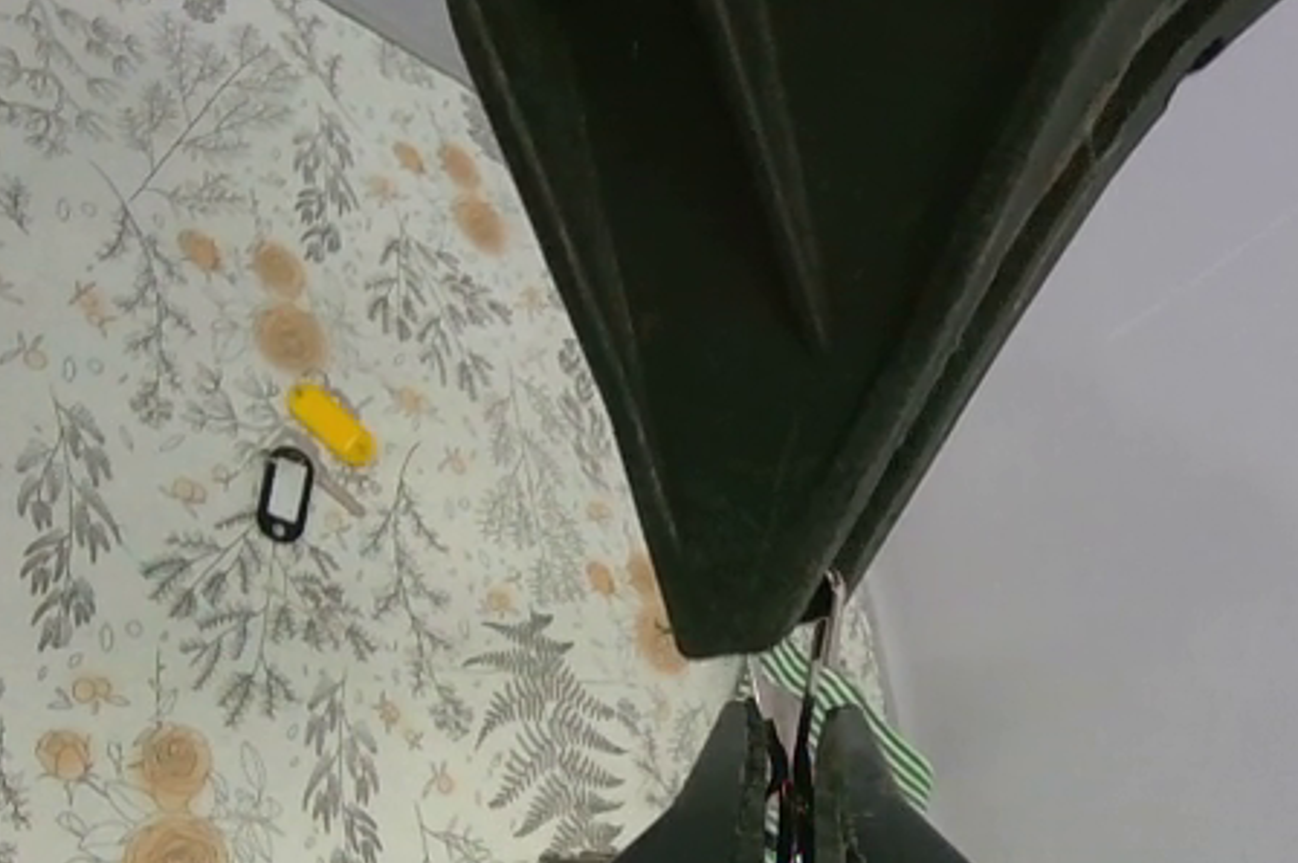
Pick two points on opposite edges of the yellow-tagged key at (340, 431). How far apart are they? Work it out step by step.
Physical span ≈ 4.8 cm
Endpoints: (296, 387), (370, 461)
Span in the image = √((370 − 296)² + (461 − 387)²) = 105 px
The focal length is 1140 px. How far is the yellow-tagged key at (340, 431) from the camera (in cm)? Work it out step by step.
Depth = focal length × physical span / span in the image = 1140 × 4.8 / 105 = 52.1 cm
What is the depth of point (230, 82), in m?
0.580
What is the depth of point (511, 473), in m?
0.639
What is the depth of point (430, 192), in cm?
66.8
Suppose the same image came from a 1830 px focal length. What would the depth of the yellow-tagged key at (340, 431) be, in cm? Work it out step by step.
Depth = focal length × physical span / span in the image = 1830 × 4.8 / 105 = 83.7 cm
